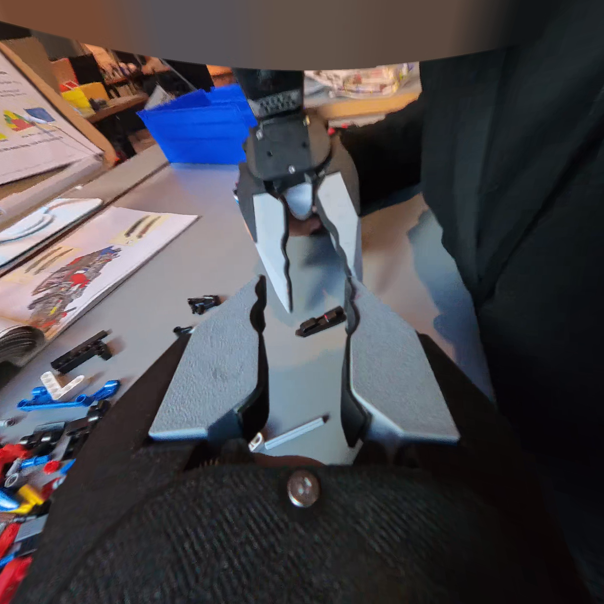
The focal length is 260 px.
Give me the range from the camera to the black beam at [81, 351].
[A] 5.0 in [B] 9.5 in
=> B
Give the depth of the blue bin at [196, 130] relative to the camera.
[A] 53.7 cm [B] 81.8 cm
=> A
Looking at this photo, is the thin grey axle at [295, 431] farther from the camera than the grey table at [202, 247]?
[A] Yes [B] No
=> B
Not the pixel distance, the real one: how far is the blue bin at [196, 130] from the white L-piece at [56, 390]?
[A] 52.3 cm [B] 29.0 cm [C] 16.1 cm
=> A
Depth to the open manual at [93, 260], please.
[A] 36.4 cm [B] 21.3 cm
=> A
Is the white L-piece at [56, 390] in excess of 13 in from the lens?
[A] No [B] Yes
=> A
